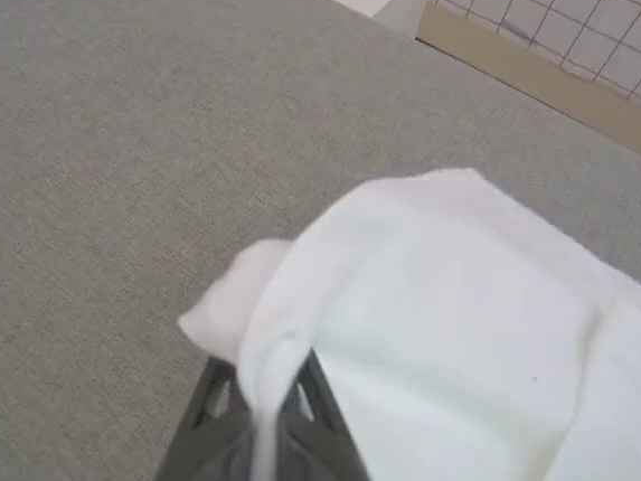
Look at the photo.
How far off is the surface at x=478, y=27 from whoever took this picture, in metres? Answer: 0.840 metres
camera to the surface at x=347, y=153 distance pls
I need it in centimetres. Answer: 28.5 centimetres
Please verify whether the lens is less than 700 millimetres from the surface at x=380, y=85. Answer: Yes
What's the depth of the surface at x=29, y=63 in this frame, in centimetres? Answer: 29.3 centimetres
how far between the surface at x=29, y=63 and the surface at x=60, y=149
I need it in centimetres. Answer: 6.9 centimetres
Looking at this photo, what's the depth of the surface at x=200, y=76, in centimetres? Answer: 30.2 centimetres
